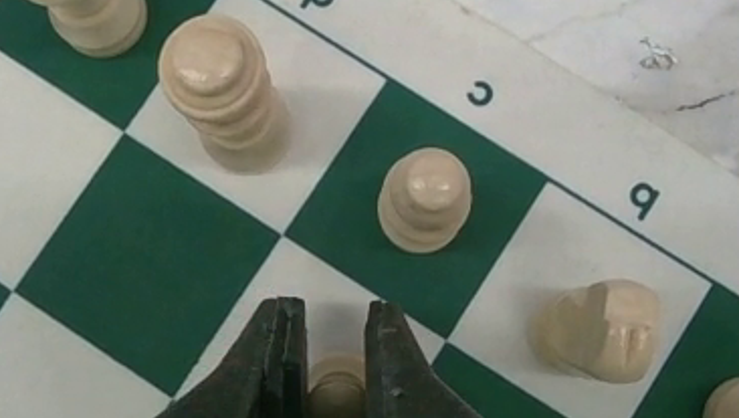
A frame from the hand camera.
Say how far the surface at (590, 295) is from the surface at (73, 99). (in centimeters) 10.5
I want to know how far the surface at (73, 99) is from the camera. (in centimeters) 17.2
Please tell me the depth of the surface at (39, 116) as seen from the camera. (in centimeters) 17.1
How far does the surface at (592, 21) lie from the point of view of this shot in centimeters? 17.6
